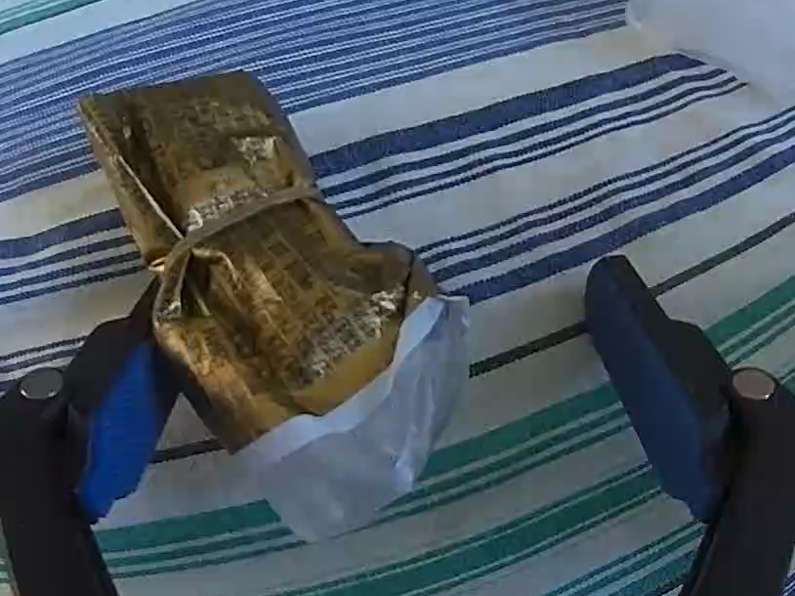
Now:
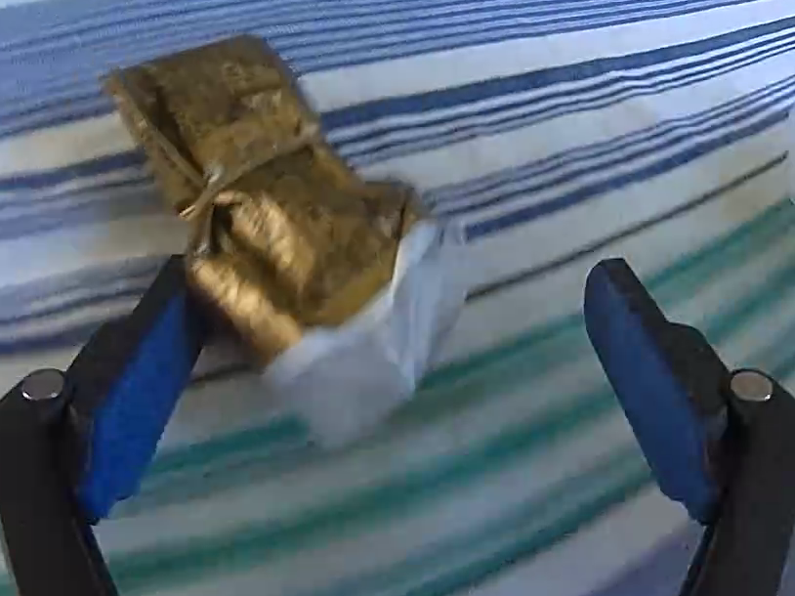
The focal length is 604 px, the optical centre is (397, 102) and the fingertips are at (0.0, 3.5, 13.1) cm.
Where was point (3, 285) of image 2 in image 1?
out of view
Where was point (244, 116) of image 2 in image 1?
[232, 161]
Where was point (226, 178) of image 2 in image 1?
[205, 229]
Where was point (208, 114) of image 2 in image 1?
[192, 155]
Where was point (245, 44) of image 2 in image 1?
[237, 81]
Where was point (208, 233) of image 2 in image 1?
[180, 290]
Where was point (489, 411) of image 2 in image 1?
[497, 502]
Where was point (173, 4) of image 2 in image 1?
[173, 40]
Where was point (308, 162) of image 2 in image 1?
[300, 219]
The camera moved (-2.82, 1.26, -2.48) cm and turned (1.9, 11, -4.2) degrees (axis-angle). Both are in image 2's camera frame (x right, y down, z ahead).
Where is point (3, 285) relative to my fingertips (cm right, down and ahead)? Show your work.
In image 1: out of view, so can't triangulate
Depth by eye ≈ 11.8 cm
Right of the camera ≈ -9.5 cm
Down from the camera ≈ 4.4 cm
From the fingertips = (right, down, depth) − fingertips = (-9.5, 4.4, 11.8) − (0.0, 3.5, 13.1) = (-9.5, 0.9, -1.3) cm
Would the fingertips close on that exact spot? no
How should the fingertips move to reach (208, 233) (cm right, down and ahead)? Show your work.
In image 1: (180, 290)
Lens distortion: too large to triangulate
Depth by eye ≈ 11.7 cm
Right of the camera ≈ -3.9 cm
Down from the camera ≈ 2.7 cm
From the fingertips = (right, down, depth) − fingertips = (-3.9, 2.7, 11.7) − (0.0, 3.5, 13.1) = (-3.9, -0.8, -1.4) cm
Would the fingertips close on that exact spot? maybe
